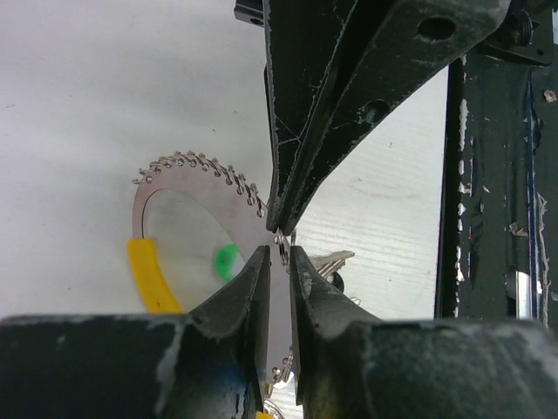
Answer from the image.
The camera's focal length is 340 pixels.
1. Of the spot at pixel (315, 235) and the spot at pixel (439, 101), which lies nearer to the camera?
The spot at pixel (315, 235).
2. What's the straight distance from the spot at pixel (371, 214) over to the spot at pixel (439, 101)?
117 mm.
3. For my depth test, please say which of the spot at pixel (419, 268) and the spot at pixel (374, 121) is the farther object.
The spot at pixel (419, 268).
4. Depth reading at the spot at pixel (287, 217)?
147 mm.
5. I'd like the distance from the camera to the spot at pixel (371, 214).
237 mm.
